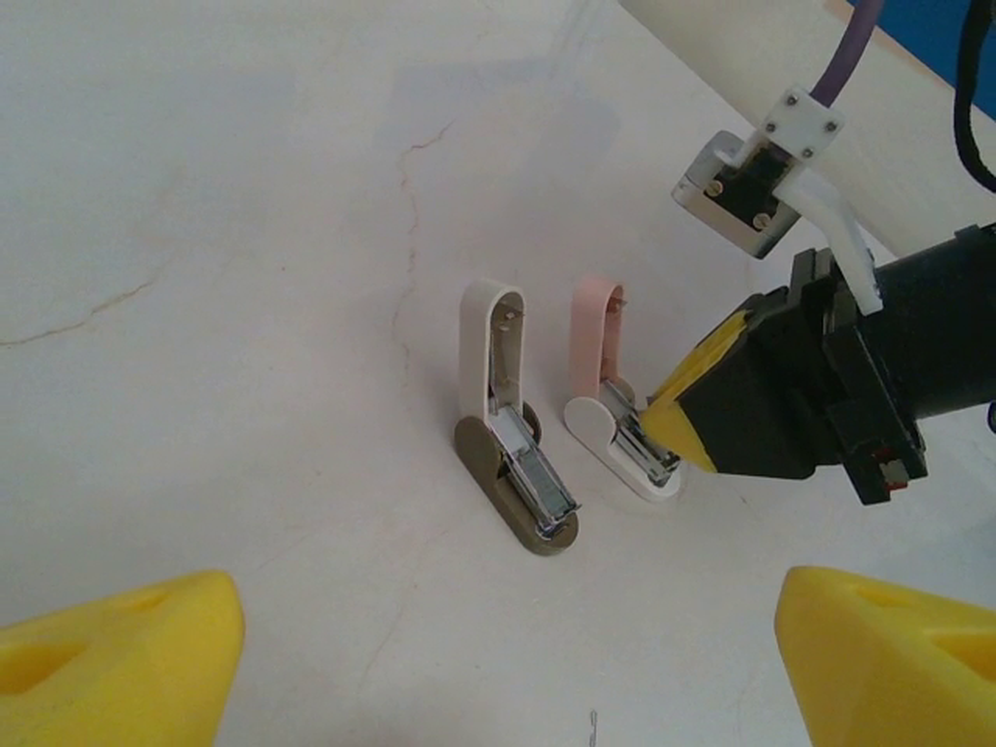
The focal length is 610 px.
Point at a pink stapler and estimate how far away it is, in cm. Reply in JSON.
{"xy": [599, 416], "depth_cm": 28.3}
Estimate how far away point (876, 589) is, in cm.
8.1
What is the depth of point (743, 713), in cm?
24.5
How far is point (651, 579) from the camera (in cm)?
26.4
